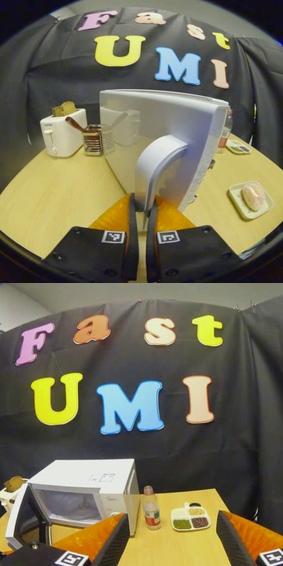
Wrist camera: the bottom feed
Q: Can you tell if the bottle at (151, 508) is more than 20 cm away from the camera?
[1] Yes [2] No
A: [1]
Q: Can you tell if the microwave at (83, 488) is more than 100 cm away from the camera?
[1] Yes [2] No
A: [2]
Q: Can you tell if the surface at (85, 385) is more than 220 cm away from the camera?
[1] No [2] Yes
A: [1]
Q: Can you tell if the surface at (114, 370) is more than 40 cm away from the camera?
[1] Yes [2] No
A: [1]
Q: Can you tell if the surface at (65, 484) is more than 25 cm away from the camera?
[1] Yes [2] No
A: [1]
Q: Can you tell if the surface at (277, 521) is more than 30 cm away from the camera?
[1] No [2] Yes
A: [2]
